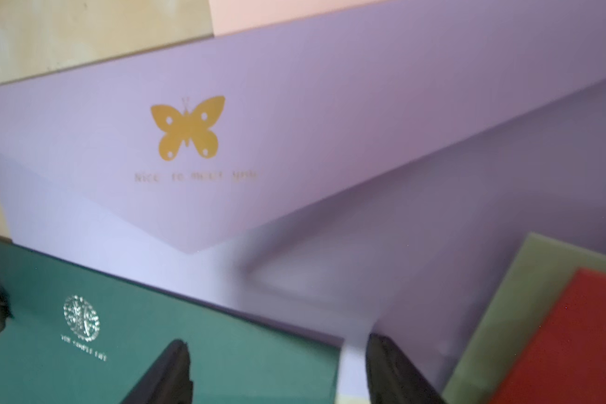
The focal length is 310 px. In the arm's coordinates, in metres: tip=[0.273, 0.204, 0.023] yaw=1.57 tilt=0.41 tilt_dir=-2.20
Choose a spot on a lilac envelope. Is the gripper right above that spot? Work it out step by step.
Lilac envelope: pixel (326, 127)
Going straight down, the gripper lands at: (293, 327)
Gap right in the picture ≈ 0.009 m
Gap up in the picture ≈ 0.064 m
Picture right, in the arm's axes = (cos(yaw), sin(yaw)) = (cos(1.57), sin(1.57)) = (0.001, 1.000)
Picture up, in the arm's axes = (-sin(yaw), cos(yaw)) = (-1.000, 0.001)
Move = gap right × picture right + gap up × picture up = 0.009 × (0.001, 1.000) + 0.064 × (-1.000, 0.001) = (-0.064, 0.009) m
Target = tip + move = (0.273, 0.204) + (-0.064, 0.009) = (0.209, 0.213) m
Length of the move = √((-0.064)² + 0.009²) = 0.065 m
Lined up (within 0.02 m)? 0.065 ≥ 0.02, so no
